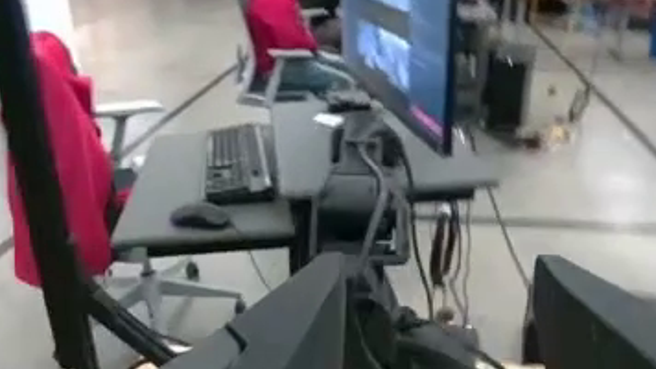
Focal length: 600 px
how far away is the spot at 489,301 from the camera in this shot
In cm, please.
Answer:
It's roughly 251.0 cm from the lens.
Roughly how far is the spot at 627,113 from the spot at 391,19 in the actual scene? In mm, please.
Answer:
It's about 4251 mm.
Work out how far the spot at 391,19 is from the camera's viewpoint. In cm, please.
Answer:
119.2 cm.
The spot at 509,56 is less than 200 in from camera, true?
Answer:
yes
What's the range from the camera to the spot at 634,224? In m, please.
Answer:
It's about 3.062 m away.
